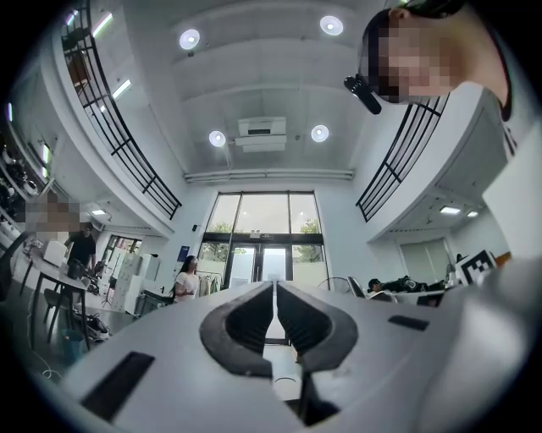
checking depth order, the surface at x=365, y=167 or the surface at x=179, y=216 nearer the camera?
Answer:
The surface at x=365, y=167
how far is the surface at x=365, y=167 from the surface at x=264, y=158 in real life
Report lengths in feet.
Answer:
12.4 feet
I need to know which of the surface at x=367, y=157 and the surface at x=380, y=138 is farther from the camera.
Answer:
The surface at x=367, y=157
